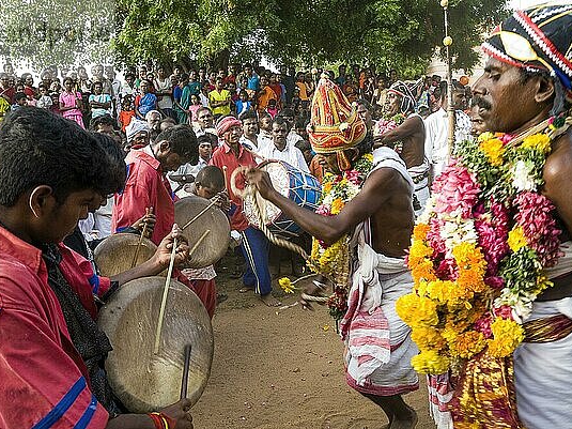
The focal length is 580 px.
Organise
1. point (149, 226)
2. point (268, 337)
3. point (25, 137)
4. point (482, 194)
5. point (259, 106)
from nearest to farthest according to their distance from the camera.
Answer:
point (25, 137) < point (482, 194) < point (149, 226) < point (268, 337) < point (259, 106)

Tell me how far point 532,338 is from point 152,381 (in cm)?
147

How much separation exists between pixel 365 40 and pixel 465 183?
17.1m

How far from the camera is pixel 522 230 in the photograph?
82.3 inches

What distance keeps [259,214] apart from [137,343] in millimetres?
2033

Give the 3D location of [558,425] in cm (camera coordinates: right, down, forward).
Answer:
(107, 82, 228)

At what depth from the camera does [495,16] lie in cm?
2148

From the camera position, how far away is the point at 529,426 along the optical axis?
91.3 inches

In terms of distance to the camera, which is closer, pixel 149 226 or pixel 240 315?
pixel 149 226

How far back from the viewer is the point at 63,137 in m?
1.63

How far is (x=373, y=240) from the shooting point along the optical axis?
11.5 feet

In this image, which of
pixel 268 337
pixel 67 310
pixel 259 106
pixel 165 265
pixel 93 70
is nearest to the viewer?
pixel 67 310

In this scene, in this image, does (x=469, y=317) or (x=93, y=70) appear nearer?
(x=469, y=317)

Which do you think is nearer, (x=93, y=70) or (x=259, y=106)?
(x=259, y=106)

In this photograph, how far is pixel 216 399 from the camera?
4896mm

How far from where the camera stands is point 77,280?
2.12 meters

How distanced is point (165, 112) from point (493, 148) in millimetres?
13102

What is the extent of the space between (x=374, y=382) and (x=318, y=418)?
110 cm

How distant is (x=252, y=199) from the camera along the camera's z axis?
13.3 feet

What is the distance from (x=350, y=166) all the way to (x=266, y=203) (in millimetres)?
1551

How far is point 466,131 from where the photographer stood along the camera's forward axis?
29.7ft

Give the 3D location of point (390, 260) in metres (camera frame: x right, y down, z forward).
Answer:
(0.63, 0.28, 3.47)

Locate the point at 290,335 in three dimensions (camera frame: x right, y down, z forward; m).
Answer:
(0.05, 1.32, 6.29)
